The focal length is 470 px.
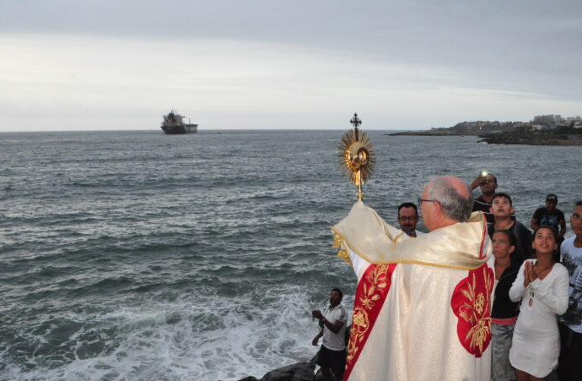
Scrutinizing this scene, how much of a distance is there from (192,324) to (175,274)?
196 inches

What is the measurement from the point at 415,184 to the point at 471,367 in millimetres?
39843

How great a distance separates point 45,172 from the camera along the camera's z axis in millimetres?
53441

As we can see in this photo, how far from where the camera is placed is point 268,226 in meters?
24.6

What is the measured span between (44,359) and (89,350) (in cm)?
99

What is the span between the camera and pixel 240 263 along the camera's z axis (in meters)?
18.4

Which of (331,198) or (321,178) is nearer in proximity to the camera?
(331,198)

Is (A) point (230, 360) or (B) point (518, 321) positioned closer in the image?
(B) point (518, 321)

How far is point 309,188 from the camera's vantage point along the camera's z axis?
39.1 meters

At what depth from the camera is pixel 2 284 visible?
16852mm

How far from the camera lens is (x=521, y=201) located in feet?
100

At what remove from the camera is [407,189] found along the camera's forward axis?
124 ft

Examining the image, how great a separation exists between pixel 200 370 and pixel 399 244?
9.10m

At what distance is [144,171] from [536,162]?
49210 millimetres

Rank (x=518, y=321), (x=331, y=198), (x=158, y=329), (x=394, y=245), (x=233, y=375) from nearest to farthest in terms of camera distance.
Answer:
(x=394, y=245), (x=518, y=321), (x=233, y=375), (x=158, y=329), (x=331, y=198)

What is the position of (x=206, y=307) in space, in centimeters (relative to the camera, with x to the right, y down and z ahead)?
(-252, 346, 1415)

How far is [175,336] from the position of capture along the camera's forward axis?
478 inches

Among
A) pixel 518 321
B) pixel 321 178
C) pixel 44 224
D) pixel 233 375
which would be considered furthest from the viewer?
pixel 321 178

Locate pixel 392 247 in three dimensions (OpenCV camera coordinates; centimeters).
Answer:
(57, 32, 264)

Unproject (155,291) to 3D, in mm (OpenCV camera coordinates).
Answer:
(-4472, 3319, 15774)

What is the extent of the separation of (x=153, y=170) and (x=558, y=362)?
5515 centimetres

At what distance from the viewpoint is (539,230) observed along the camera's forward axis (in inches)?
169
